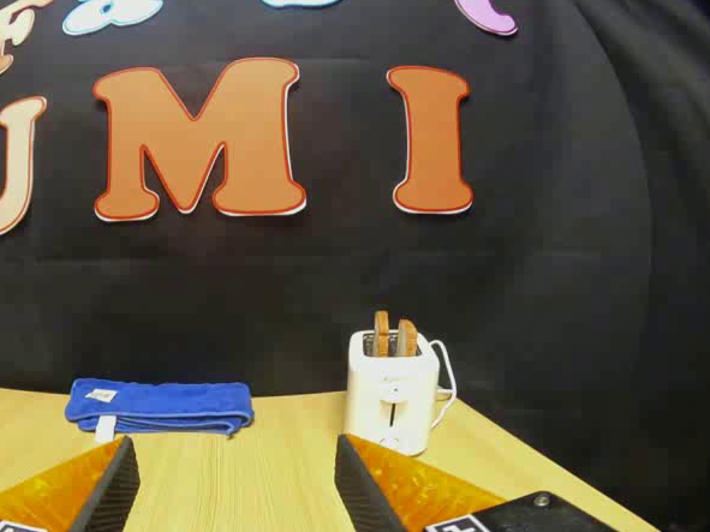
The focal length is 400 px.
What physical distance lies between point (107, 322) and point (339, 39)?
2.446 feet

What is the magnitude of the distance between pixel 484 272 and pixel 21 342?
0.93 m

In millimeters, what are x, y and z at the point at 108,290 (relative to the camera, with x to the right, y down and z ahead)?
(-432, 49, 579)

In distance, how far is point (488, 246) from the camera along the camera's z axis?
71.7 cm

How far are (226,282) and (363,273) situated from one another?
0.24 m

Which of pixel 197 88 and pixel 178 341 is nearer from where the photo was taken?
pixel 197 88

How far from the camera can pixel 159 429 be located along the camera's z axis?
0.51 meters

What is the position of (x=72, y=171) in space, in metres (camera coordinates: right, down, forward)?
(-0.481, -0.202, 0.524)

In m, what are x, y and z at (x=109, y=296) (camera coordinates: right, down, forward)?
(-0.431, 0.061, 0.582)

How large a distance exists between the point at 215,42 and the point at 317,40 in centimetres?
18.7

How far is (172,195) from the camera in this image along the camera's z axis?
57.9cm

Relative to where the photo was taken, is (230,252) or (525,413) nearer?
(230,252)

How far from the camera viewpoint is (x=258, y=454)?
18.75 inches

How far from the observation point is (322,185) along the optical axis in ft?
2.08

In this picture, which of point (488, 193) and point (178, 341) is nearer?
point (178, 341)

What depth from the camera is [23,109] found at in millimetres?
469

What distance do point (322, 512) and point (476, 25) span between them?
3.219ft

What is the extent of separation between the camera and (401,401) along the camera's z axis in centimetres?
45.7

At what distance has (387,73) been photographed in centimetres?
62.8

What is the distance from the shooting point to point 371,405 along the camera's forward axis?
46.7 centimetres

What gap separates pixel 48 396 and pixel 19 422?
4.99 inches
